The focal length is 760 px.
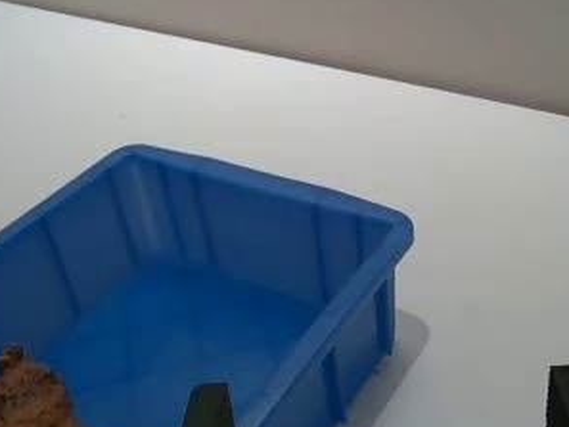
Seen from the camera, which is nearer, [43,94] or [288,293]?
[288,293]

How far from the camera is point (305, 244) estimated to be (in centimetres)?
38.3

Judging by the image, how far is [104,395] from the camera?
0.371 m

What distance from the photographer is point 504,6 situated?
51.7cm

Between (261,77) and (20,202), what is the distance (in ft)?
0.704

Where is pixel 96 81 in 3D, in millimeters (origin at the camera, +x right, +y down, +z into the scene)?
(-155, -111, 649)

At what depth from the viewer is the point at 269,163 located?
0.524 metres

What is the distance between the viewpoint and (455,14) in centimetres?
54.3

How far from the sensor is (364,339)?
345mm

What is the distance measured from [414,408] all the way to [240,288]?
0.401 ft

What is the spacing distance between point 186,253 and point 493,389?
0.614 feet

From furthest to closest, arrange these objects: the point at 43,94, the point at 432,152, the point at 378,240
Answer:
1. the point at 43,94
2. the point at 432,152
3. the point at 378,240

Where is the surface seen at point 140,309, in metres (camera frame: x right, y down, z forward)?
(-0.075, 0.051, 0.414)

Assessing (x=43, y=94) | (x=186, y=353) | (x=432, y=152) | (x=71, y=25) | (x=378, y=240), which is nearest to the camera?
(x=378, y=240)

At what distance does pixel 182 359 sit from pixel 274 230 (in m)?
0.078

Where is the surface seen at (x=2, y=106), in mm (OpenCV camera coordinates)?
(-224, -86, 631)

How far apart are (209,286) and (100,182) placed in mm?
80

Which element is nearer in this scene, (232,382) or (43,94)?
(232,382)

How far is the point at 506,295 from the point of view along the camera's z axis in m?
0.394

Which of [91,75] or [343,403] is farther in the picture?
[91,75]

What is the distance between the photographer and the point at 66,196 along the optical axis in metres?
0.390

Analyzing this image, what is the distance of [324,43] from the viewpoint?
625 mm

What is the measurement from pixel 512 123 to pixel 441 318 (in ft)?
0.667
